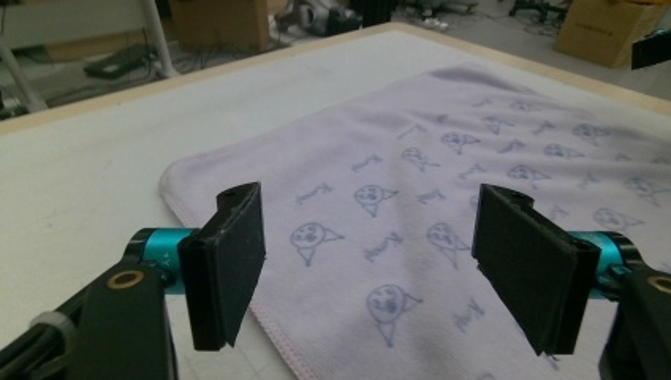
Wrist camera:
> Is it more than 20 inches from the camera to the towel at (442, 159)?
no
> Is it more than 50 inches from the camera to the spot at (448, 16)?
yes
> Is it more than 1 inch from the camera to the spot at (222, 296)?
yes
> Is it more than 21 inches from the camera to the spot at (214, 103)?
no
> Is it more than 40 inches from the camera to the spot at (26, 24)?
yes
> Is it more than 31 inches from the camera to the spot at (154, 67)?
yes
